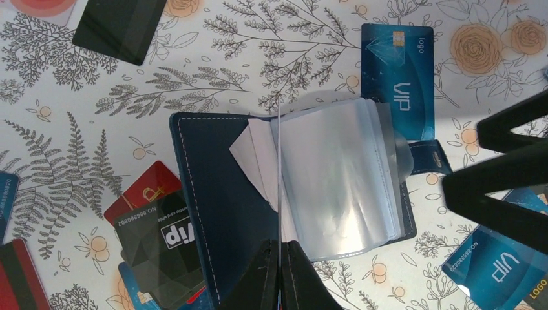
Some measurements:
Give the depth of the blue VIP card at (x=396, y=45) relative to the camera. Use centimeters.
20.3 centimeters
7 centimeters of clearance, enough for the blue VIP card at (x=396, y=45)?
yes
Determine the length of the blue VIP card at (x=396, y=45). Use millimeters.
79 millimeters
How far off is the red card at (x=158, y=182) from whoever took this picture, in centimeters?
19.2 centimeters
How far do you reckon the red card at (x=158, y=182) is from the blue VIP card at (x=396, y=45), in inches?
7.7 inches
